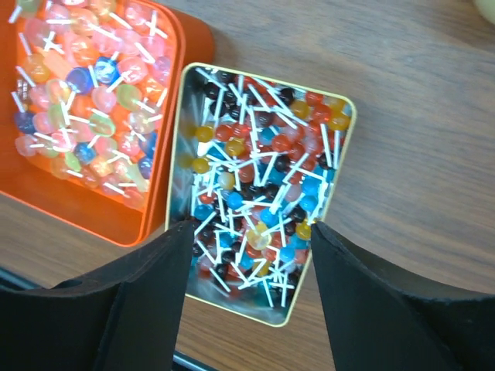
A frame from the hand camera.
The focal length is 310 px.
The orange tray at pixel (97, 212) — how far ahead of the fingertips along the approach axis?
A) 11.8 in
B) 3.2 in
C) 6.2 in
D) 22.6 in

B

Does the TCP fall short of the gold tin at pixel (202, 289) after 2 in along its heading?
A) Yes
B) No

B

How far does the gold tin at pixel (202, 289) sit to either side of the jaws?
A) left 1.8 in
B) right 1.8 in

A

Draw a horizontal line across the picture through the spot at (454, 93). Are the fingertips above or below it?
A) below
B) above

A

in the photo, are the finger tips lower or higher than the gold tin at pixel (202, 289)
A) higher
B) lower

A

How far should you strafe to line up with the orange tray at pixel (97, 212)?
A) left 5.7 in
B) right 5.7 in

A

